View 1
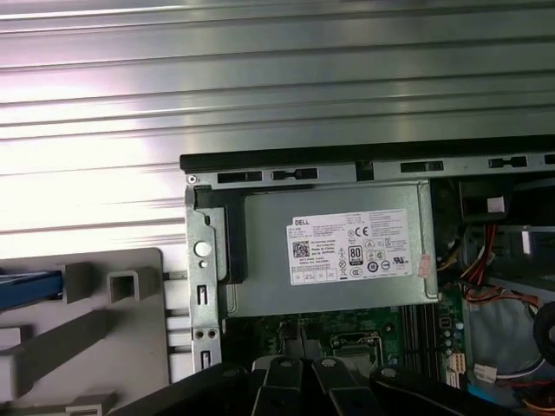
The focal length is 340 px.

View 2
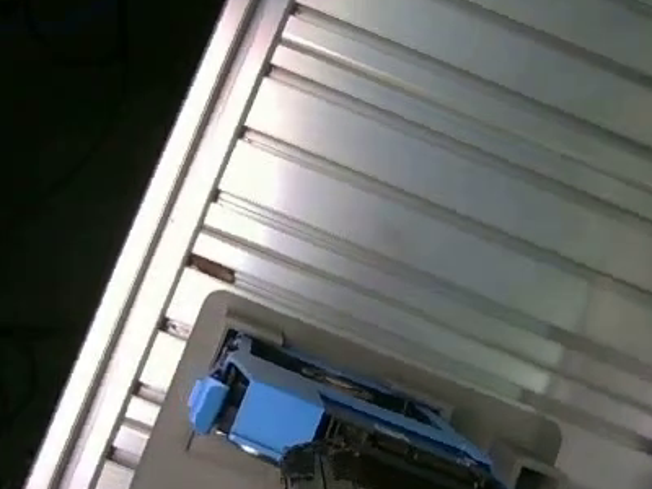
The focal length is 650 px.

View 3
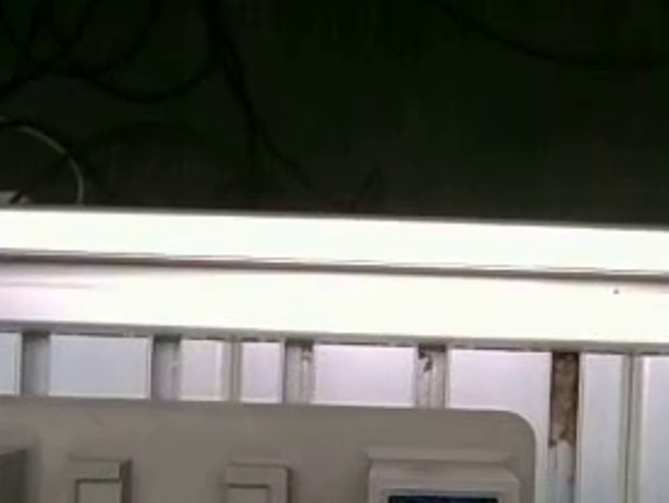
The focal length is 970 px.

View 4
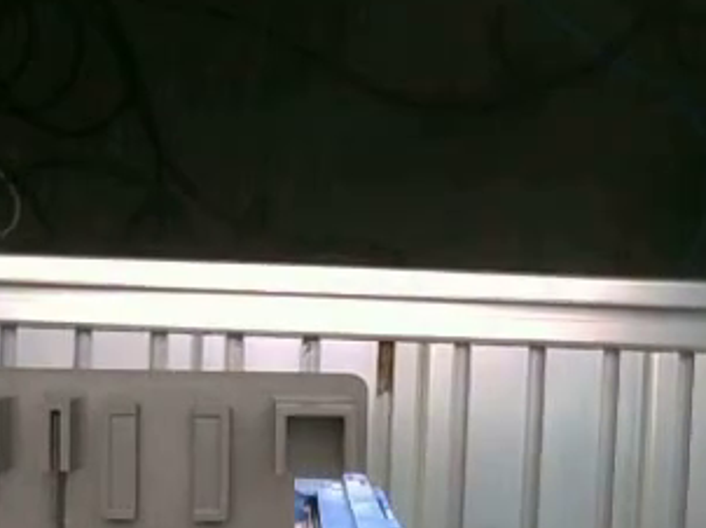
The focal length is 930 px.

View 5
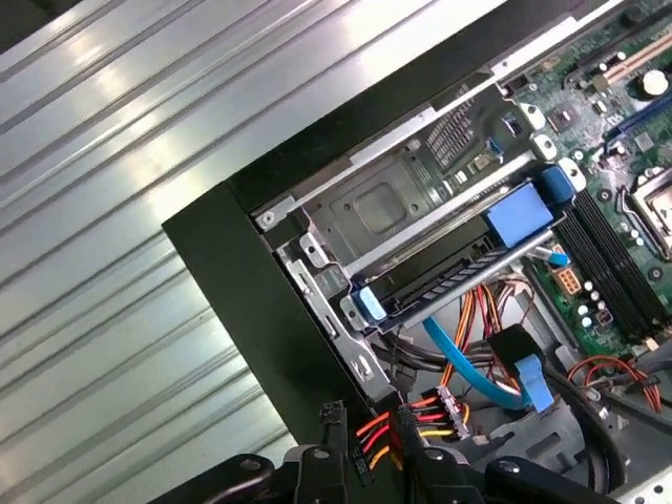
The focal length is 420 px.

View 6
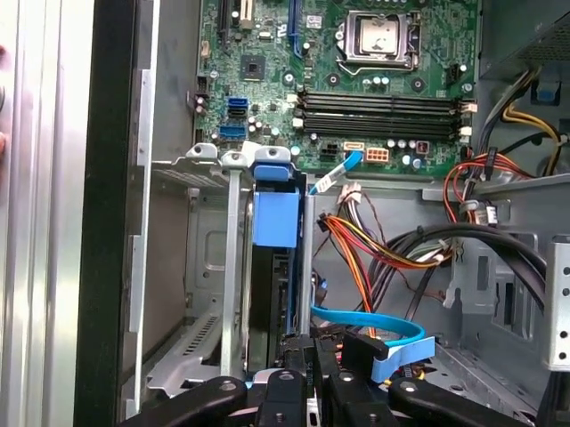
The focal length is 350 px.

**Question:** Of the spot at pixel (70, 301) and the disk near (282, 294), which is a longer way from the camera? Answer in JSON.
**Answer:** {"answer": "spot at pixel (70, 301)"}

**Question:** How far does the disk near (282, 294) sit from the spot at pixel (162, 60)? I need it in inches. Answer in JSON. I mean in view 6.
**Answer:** {"answer_in": 7.1}

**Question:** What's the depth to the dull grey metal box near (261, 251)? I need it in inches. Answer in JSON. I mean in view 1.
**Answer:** {"answer_in": 8.5}

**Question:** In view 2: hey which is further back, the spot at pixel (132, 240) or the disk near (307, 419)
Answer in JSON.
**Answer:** {"answer": "spot at pixel (132, 240)"}

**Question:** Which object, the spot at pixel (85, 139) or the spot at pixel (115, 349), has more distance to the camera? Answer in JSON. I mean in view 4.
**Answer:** {"answer": "spot at pixel (85, 139)"}

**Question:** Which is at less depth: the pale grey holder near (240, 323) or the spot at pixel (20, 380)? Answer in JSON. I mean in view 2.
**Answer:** {"answer": "pale grey holder near (240, 323)"}

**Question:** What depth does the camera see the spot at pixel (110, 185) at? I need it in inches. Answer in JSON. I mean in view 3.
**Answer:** {"answer_in": 46.3}

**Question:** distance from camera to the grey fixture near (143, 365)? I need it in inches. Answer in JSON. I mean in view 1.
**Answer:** {"answer_in": 14.1}

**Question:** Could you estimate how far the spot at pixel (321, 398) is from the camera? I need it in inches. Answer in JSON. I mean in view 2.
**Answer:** {"answer_in": 9.1}

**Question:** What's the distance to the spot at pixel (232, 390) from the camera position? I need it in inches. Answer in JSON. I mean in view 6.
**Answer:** {"answer_in": 4.2}

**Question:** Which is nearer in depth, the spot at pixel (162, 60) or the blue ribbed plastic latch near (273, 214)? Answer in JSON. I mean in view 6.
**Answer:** {"answer": "blue ribbed plastic latch near (273, 214)"}

